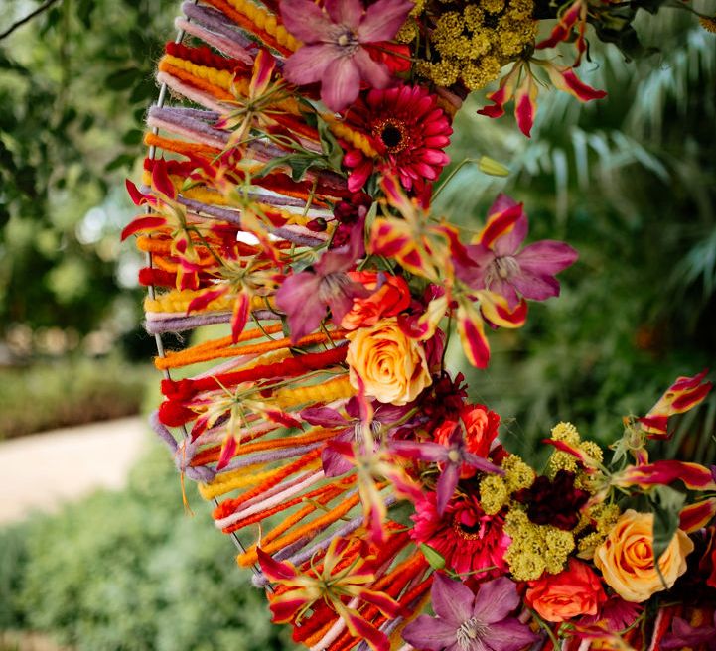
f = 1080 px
**Question:** The purple clematis bloom near 323,287 — real length in cm?
**Answer:** 10.7

**Question:** The gloriosa lily near 530,90 — real length in cm?
**Answer:** 11.4

